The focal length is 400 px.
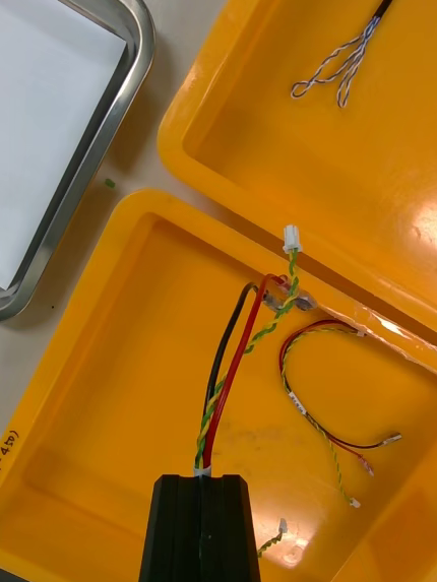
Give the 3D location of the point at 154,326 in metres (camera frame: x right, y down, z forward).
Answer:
(-0.052, 0.029, 0.327)

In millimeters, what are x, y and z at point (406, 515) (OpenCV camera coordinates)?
(161, 193, 346)

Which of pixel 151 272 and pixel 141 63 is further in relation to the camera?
pixel 151 272

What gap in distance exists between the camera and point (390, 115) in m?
0.296

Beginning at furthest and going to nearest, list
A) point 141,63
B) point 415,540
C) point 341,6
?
1. point 415,540
2. point 341,6
3. point 141,63

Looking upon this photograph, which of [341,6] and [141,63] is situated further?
[341,6]

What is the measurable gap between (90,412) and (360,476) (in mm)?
244

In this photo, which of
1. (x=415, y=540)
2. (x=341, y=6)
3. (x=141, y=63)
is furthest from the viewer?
(x=415, y=540)

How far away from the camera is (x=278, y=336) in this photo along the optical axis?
0.331 meters

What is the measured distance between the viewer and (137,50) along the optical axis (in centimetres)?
26.2

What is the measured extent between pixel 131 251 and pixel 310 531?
30.3cm

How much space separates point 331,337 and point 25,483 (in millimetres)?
298

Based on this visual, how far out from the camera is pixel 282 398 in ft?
1.120

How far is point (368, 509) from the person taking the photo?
0.365m

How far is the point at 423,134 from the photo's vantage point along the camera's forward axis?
300 mm

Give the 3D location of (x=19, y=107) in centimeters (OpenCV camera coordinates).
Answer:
(-14.8, -13.7, 29.1)

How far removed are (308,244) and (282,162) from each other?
0.084m

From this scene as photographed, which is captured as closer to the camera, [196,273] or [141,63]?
[141,63]

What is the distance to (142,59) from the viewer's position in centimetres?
26.1

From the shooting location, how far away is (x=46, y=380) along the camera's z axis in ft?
0.872

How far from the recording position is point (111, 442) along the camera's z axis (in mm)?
346

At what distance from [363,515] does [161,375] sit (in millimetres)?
226

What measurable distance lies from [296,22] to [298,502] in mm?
389
